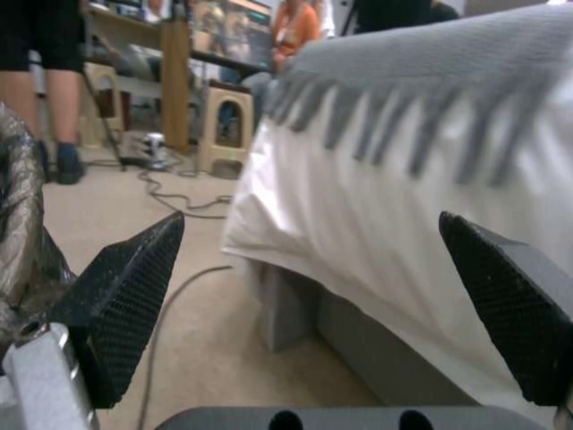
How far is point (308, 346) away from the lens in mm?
714

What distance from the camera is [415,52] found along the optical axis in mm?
364

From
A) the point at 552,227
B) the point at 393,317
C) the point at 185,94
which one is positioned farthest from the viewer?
the point at 185,94

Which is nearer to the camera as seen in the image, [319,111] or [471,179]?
[471,179]

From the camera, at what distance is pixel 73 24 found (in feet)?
3.757

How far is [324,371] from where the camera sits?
25.95 inches

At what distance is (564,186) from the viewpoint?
9.41 inches

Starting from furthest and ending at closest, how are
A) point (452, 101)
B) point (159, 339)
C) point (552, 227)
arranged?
point (159, 339)
point (452, 101)
point (552, 227)

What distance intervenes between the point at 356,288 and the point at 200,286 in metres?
0.531

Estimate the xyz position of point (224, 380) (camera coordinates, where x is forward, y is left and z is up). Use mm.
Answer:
(594, 129, -256)

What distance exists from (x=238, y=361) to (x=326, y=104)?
45.0cm

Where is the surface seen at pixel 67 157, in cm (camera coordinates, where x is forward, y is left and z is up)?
(125.3, 96.1, 18.7)

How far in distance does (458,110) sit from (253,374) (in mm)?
529

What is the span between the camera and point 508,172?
0.885ft

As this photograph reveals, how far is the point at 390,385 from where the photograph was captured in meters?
0.571

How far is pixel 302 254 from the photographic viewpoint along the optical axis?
0.518 metres

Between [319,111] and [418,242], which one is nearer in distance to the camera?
[418,242]

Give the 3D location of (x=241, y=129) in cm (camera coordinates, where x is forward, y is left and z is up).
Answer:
(175.8, 27.5, 39.1)

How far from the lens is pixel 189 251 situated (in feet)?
3.290

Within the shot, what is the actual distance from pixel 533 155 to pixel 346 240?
0.726ft

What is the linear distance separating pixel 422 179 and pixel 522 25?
0.144 meters

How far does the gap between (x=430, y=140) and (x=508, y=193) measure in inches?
3.57

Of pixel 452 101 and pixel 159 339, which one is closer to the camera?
pixel 452 101
